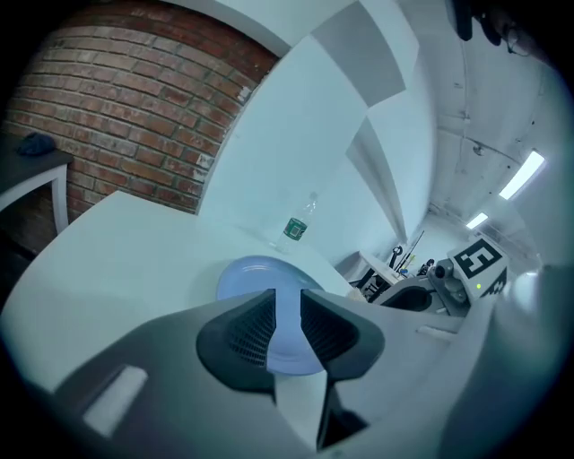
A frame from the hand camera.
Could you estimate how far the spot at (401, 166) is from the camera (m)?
0.915 m
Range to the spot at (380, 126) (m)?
0.579 m
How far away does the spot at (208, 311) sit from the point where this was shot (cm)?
7.0 cm
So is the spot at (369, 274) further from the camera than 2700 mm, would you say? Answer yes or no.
no
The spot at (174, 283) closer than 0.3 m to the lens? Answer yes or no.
yes
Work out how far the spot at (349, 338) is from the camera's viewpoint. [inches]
2.1 in
